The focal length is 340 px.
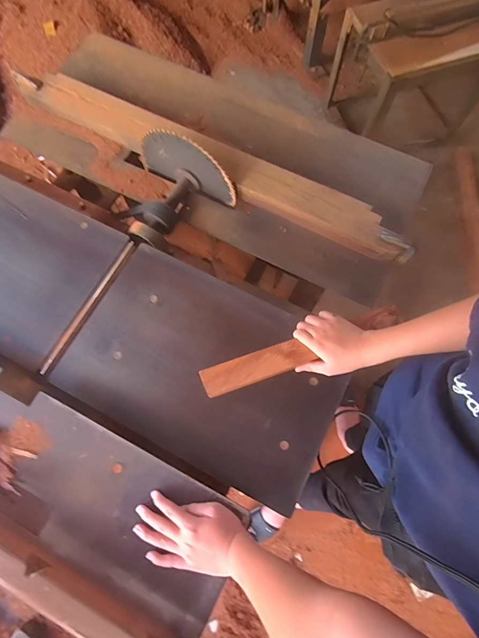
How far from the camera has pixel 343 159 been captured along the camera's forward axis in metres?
0.825

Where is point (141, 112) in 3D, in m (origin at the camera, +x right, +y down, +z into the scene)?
(-0.232, -0.489, 0.819)

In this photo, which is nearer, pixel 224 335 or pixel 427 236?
pixel 224 335

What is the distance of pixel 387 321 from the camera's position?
0.607 metres

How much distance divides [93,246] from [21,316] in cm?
19.3

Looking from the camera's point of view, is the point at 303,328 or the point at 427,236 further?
the point at 427,236

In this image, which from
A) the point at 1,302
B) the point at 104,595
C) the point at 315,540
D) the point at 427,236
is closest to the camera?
the point at 104,595

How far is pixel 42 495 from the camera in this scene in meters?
0.528

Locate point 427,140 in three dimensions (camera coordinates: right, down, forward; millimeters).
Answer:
(961, -911, 1753)

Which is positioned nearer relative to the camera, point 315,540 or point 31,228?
point 31,228

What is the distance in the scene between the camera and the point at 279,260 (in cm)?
74.8

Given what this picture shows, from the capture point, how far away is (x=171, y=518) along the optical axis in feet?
1.615

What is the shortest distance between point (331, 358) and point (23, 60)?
219.5 cm

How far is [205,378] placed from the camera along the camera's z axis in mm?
582

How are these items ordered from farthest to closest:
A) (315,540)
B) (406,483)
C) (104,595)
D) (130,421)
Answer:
(315,540) > (130,421) > (104,595) > (406,483)

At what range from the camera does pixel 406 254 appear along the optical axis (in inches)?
28.37

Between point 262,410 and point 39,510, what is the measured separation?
1.242 feet

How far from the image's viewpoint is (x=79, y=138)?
862 mm

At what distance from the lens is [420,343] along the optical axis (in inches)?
20.06

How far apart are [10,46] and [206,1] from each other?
1105 mm

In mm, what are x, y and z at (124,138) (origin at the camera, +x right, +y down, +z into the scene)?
(-278, -436, 833)

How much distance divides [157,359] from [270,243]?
35.1 cm

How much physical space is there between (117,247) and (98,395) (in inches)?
11.76
